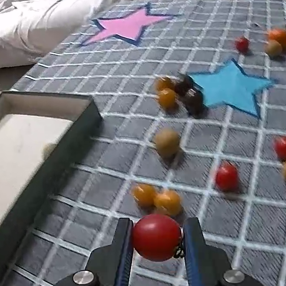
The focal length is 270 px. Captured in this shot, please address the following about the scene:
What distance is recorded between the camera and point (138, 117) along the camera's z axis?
32.3 cm

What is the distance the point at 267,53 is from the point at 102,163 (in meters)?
0.28

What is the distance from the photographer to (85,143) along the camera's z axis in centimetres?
31.3

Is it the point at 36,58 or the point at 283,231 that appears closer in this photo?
the point at 283,231

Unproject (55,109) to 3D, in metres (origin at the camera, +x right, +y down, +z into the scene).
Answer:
(-0.123, -0.048, 0.363)

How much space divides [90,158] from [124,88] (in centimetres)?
12.7

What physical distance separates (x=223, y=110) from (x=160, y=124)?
0.07m

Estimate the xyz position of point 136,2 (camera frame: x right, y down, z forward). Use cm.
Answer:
(-2.3, -38.8, 66.8)

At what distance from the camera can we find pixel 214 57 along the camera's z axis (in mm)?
381

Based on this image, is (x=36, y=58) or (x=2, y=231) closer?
(x=2, y=231)

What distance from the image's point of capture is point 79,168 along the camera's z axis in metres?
0.29

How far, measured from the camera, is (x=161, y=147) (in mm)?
260

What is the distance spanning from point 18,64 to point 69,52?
1.33 meters

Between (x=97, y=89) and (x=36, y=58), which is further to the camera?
(x=36, y=58)

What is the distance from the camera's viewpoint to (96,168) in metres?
0.28

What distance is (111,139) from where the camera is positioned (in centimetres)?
30.8

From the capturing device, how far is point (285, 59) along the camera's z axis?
1.127 ft

